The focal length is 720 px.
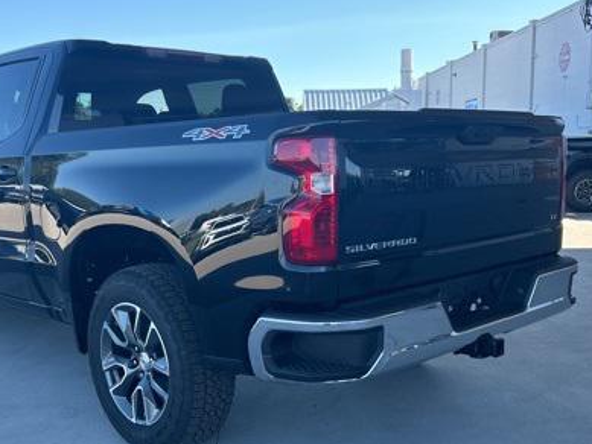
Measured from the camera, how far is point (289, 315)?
2.73m

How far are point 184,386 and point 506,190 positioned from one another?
1.79 metres

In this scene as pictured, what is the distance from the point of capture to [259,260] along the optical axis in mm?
2810

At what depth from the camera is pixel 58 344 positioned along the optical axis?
539 cm

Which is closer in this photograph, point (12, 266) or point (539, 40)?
point (12, 266)

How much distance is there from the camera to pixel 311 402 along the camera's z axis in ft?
13.6

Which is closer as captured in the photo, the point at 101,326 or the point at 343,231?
the point at 343,231

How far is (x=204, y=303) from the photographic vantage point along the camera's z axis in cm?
303

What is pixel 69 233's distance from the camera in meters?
3.70

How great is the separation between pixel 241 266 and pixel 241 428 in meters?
1.31

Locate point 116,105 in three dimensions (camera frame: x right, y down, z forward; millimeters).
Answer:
(-1079, -698, 4389)

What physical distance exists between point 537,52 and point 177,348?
28.4 metres

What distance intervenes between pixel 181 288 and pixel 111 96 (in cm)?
164

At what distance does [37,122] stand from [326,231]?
7.21ft

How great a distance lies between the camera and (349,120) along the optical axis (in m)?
2.77

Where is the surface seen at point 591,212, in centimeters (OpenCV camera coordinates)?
(565, -18, 1392)

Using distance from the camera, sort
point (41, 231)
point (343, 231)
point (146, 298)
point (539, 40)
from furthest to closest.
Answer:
1. point (539, 40)
2. point (41, 231)
3. point (146, 298)
4. point (343, 231)

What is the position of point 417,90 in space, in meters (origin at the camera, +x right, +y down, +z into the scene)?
(8.37, -9.02, 50.34)

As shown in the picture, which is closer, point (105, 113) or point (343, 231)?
point (343, 231)

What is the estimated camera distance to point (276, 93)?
5.52 meters

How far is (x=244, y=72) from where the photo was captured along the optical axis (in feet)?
17.5

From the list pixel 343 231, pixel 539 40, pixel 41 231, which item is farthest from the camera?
pixel 539 40

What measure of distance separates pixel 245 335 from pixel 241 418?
3.95 feet
